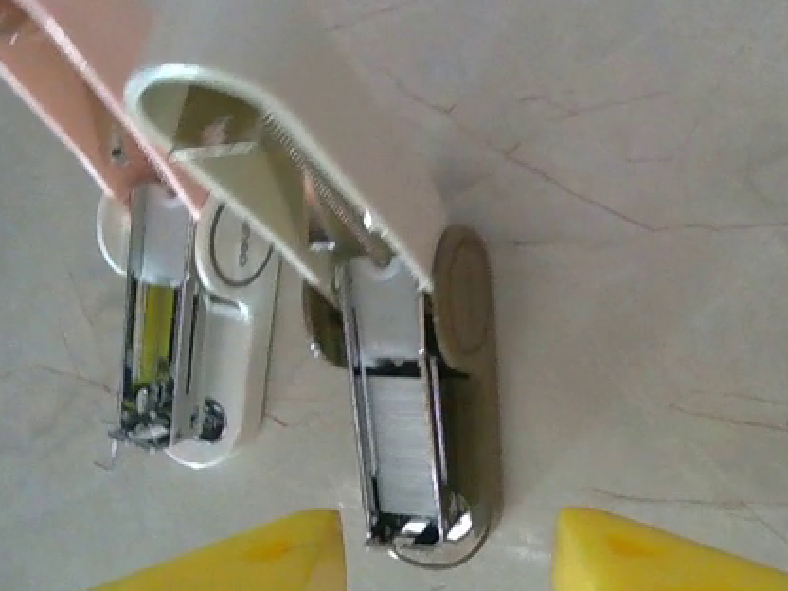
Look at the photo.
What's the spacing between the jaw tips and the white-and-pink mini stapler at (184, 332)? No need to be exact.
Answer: 8 centimetres
